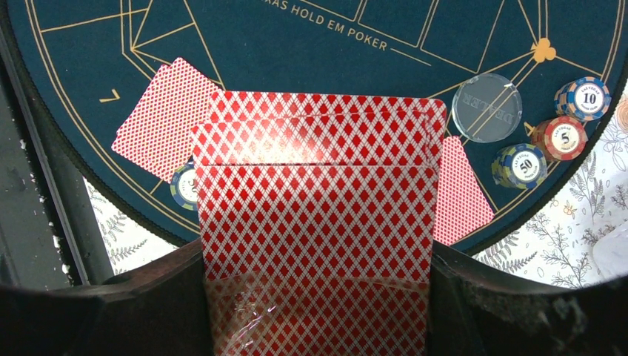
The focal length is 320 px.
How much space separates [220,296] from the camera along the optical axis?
9.1 centimetres

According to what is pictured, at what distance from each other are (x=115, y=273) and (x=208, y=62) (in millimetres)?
205

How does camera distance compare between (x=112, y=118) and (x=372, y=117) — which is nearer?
(x=372, y=117)

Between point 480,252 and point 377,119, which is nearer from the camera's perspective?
point 377,119

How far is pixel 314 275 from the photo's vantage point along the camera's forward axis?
0.088m

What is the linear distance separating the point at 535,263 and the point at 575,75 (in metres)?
0.186

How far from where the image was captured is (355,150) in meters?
0.084

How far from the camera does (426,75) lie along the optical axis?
29.7cm

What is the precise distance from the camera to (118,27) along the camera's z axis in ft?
0.916

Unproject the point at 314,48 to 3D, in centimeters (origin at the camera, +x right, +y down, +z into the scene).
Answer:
(-0.2, -12.1, 29.0)

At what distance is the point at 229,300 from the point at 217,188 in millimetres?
32

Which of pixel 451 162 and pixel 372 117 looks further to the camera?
pixel 451 162

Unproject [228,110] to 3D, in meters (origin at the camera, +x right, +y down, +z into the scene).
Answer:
(-0.024, -0.019, 0.086)

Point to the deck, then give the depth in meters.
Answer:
(318, 215), 0.086 meters

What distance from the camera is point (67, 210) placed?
0.292 m

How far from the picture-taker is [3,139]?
10.89 inches

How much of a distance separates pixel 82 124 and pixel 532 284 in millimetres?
335

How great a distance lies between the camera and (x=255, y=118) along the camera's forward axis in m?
0.086
